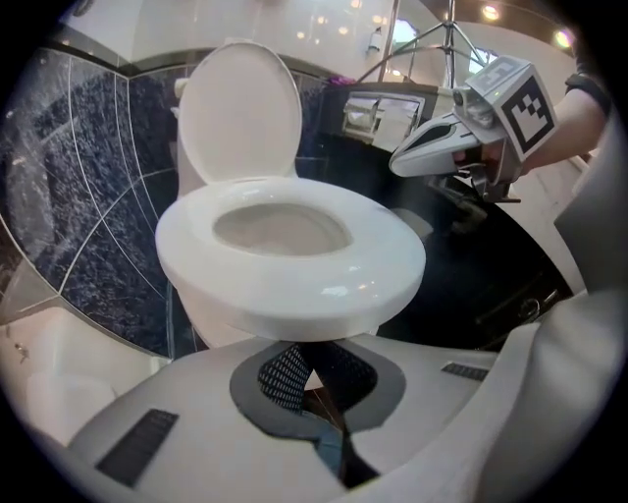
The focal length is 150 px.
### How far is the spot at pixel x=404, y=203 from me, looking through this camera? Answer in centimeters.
70.3 centimeters

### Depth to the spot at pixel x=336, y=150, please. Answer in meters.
0.758 meters

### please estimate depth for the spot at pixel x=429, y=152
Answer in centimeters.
11.4 centimeters

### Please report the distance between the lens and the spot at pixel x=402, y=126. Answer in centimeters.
32.1 centimeters

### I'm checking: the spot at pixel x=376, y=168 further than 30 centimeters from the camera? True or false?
true

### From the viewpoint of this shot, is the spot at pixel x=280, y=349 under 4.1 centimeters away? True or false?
false

